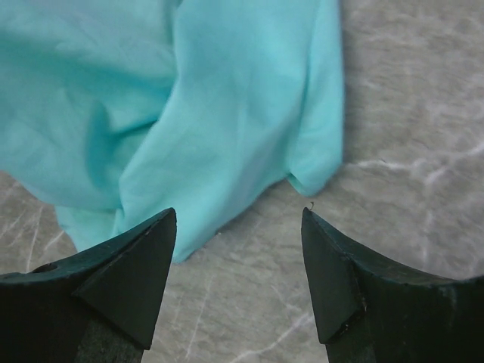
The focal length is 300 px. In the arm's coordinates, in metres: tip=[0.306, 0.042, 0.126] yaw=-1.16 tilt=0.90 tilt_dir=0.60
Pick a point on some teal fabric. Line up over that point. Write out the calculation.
Teal fabric: at (144, 107)
Spot straight below the gripper: (274, 201)
Gap right in the image ≈ -0.105 m
Gap up in the image ≈ 0.080 m
Image right, in the arm's axes = (cos(yaw), sin(yaw)) = (cos(-1.16), sin(-1.16)) = (0.399, -0.917)
Image up, in the arm's axes = (-sin(yaw), cos(yaw)) = (0.917, 0.399)
Move = gap right * image right + gap up * image up = -0.105 * (0.399, -0.917) + 0.080 * (0.917, 0.399) = (0.031, 0.128) m
New position = tip + move = (0.306, 0.042) + (0.031, 0.128) = (0.337, 0.170) m
Length of the move = sqrt(0.031^2 + 0.128^2) = 0.132 m
Lined up to begin with (within 0.02 m)? 0.132 >= 0.02, so no
